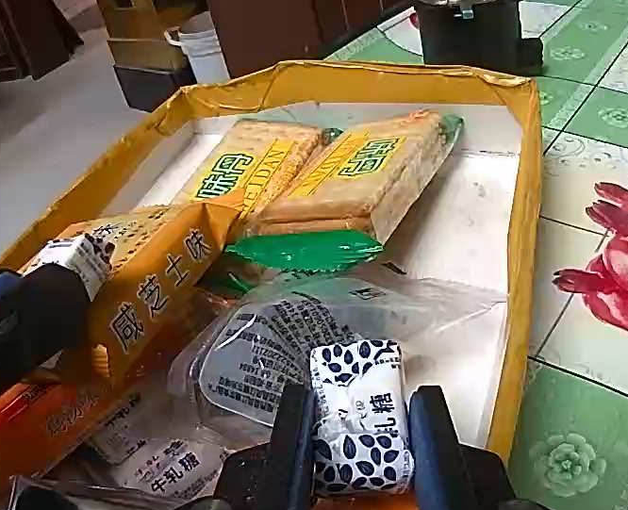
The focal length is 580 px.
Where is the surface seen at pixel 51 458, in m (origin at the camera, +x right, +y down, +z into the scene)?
(-0.079, 0.061, 0.153)

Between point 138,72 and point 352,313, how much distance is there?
90.57 inches

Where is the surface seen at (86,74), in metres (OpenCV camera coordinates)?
(-1.301, -1.009, 2.994)

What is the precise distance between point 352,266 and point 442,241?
0.049m

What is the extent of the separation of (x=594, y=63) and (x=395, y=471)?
31.0 centimetres

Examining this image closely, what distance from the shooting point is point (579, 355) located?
0.174 metres

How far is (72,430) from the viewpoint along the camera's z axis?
15.9 cm

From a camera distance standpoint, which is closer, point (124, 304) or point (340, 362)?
point (340, 362)

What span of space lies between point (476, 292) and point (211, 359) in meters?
0.097

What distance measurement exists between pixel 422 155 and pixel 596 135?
107 mm

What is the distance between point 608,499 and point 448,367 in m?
0.067

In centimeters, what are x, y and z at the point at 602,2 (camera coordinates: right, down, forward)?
(23.2, -20.7, 39.8)

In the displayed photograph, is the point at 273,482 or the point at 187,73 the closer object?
the point at 273,482

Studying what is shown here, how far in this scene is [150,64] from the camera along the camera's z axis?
2122mm

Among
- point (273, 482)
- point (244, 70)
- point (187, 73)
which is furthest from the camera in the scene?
point (187, 73)

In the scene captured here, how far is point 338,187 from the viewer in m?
0.207

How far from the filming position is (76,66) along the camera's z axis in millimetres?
3201

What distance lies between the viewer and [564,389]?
16.6cm

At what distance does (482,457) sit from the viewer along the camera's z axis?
95 mm

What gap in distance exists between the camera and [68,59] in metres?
3.417

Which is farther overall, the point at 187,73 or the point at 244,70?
the point at 187,73

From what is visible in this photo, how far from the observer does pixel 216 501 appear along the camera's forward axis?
0.082m

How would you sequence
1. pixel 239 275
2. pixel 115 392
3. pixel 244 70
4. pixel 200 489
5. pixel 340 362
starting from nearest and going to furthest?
pixel 340 362
pixel 200 489
pixel 115 392
pixel 239 275
pixel 244 70
